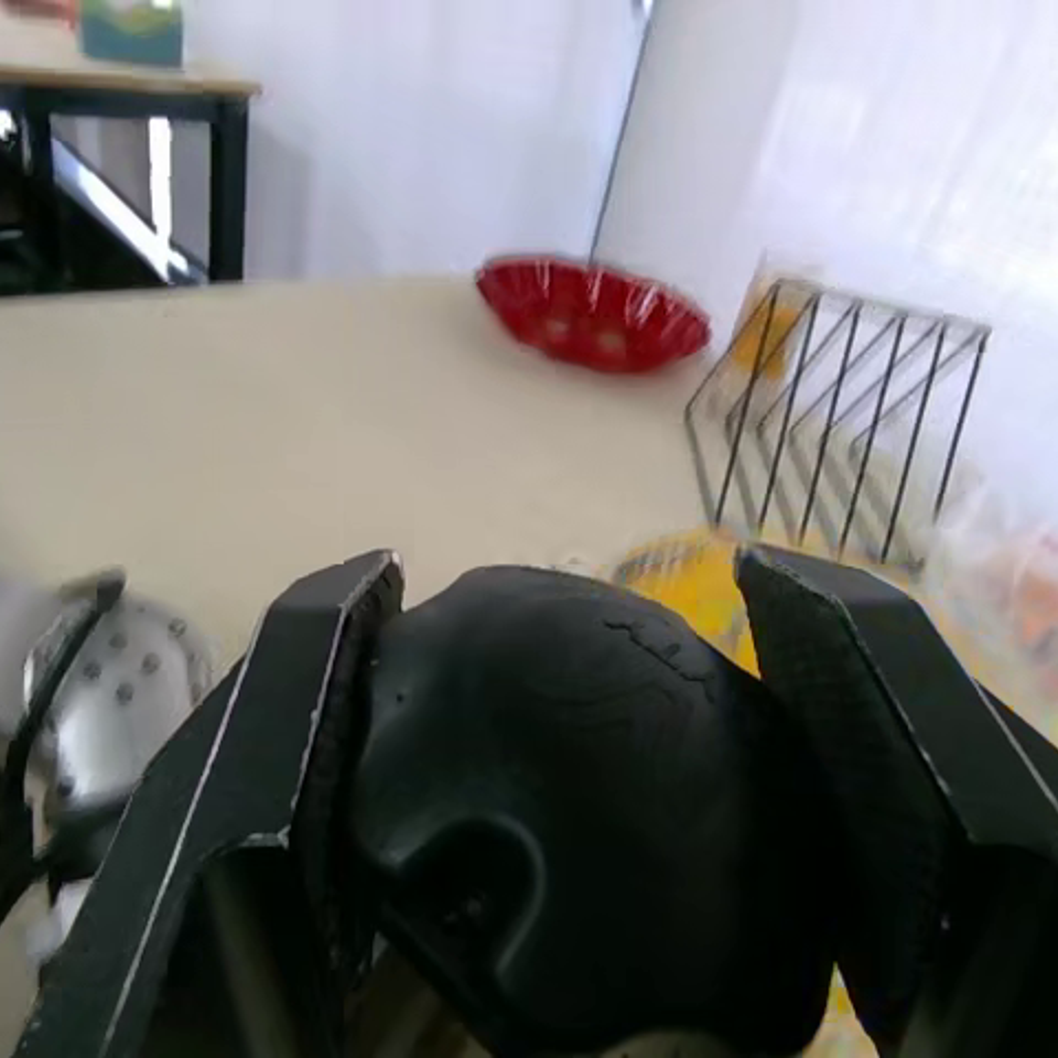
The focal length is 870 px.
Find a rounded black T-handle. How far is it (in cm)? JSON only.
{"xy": [552, 818], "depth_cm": 6.3}
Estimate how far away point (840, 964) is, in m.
0.071
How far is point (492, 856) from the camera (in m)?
0.062
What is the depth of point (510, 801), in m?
0.063
